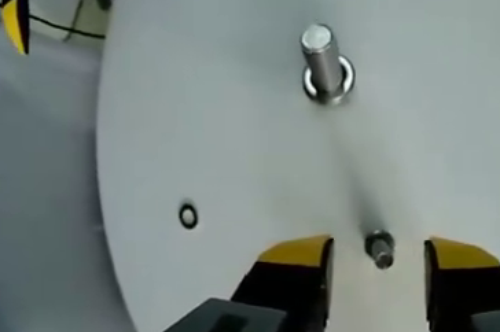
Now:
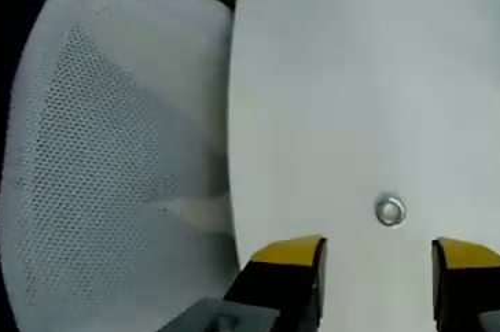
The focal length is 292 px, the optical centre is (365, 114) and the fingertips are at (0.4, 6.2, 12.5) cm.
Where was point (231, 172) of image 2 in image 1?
[103, 206]
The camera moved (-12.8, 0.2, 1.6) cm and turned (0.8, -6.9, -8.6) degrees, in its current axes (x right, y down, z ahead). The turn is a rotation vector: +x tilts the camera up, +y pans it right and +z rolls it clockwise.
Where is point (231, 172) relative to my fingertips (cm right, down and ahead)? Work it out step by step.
Same point in image 1: (103, 206)
Lens distortion: too large to triangulate
Depth by eye: about 19.2 cm
Right of the camera: about -9.7 cm
Down from the camera: about 4.2 cm
From the fingertips = (right, down, depth) - fingertips = (-9.7, 4.2, 19.2) - (0.4, 6.2, 12.5) = (-10.1, -2.0, 6.7) cm
Between the fingers? no
